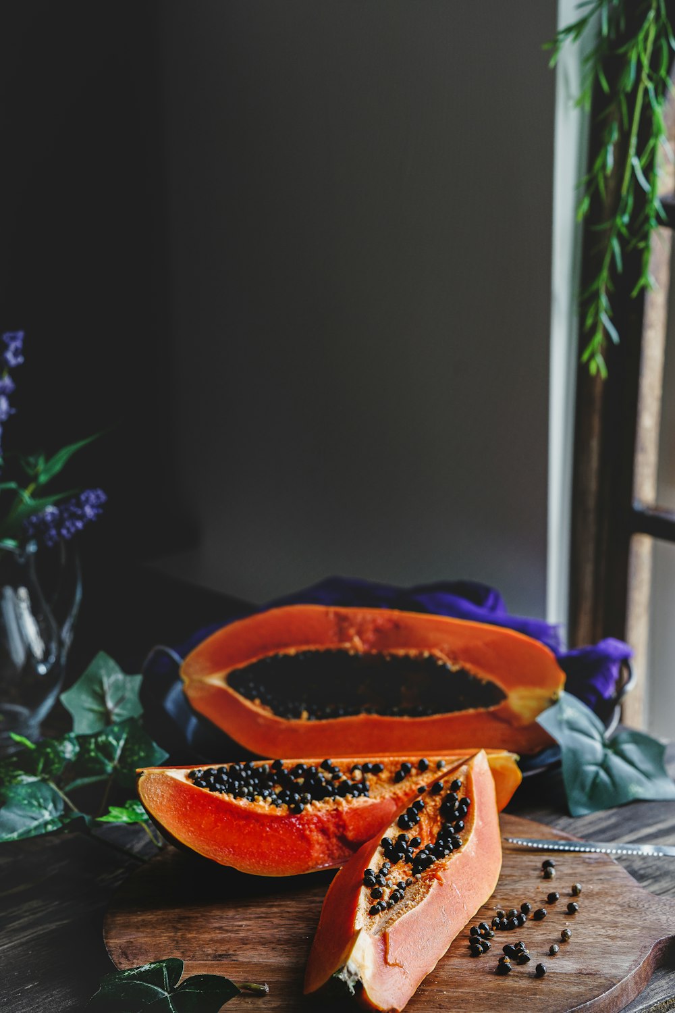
The length of the seed cavity @ 361,685 is what?
=> roughly 0.200 meters
Guess the length of the papaya slice @ 372,684.
=> roughly 0.271 meters
From this photo, how wide is the ivy leaf @ 115,755?
=> roughly 0.056 meters
Determine the physical width of the papaya slice @ 372,684.
=> roughly 0.100 meters
